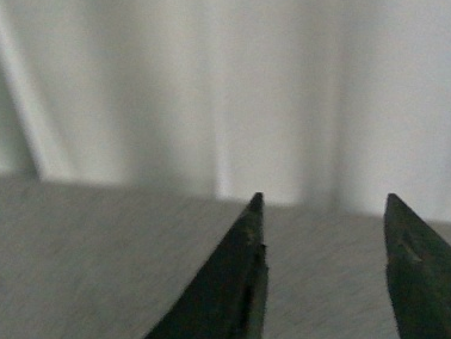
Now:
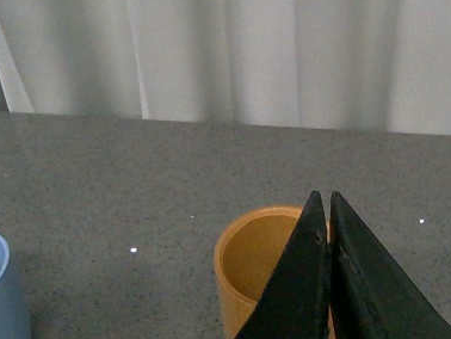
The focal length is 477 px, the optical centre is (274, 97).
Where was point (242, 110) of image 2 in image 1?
[357, 192]
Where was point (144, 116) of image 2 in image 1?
[225, 197]
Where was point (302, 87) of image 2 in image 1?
out of view
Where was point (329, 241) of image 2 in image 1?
on the gripper
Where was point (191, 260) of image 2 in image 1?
out of view
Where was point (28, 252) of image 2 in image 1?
out of view
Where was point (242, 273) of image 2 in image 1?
out of view
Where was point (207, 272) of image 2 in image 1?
out of view
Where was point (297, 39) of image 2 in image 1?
out of view
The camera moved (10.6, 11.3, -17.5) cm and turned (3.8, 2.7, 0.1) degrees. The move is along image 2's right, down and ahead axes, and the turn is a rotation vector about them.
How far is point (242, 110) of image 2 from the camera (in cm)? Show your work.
Match in image 1: (357, 192)
Lens distortion: small
Corrected for the turn = (357, 192) rotated by (-3.8, -2.7, -0.1) degrees = (335, 224)
Parallax in y = 224 - 110 = 114 px
Pixels from centre = 224 - 97 = 127 px
Depth = (focal length · move down - pixels from centre · move ahead) / parallax = (477 · 11.3 - 127 · (-17.5)) / 114 = (5390.1 - (-2222.5)) / 114 = 7612.6 / 114 = 66.8 cm
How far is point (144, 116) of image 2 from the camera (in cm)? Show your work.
Match in image 1: (225, 197)
Lens distortion: small
Corrected for the turn = (225, 197) rotated by (-3.8, -2.7, -0.1) degrees = (201, 231)
Parallax in y = 231 - 116 = 115 px
Pixels from centre = 231 - 97 = 134 px
Depth = (focal length · move down - pixels from centre · move ahead) / parallax = (477 · 11.3 - 134 · (-17.5)) / 115 = (5390.1 - (-2345)) / 115 = 7735.1 / 115 = 67.3 cm
